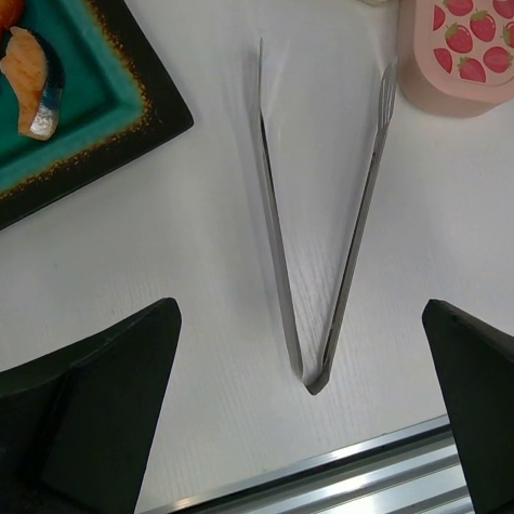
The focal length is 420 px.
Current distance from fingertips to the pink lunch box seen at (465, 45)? 28.1 cm
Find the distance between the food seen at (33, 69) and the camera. 29.2 cm
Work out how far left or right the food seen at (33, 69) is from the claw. Left: 19.4 cm
